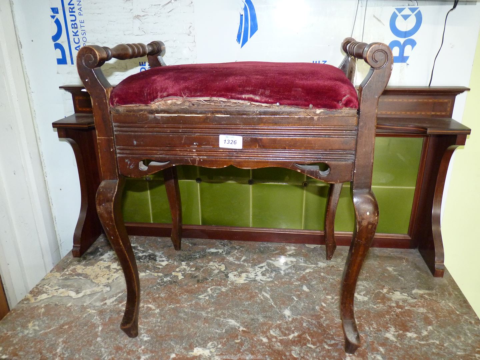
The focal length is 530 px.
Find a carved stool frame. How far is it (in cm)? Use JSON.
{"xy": [259, 150], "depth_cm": 93.5}
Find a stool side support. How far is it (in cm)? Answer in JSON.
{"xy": [364, 176], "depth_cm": 93.2}
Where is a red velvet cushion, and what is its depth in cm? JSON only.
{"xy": [242, 84], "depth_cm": 90.4}
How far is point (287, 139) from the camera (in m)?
0.92
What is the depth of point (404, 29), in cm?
123.5
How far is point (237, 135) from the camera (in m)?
0.93
